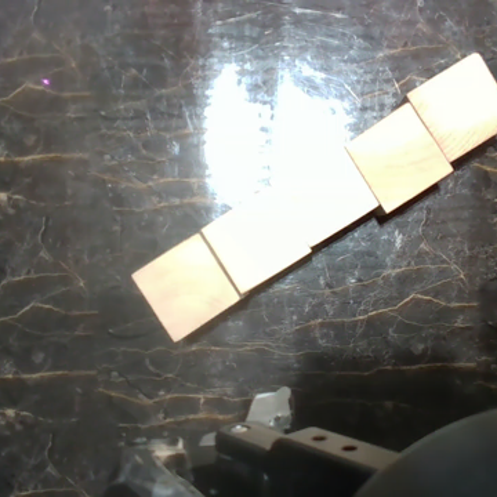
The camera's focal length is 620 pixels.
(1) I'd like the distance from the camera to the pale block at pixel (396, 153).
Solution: 37.3 cm.
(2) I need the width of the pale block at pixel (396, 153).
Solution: 4.7 cm.
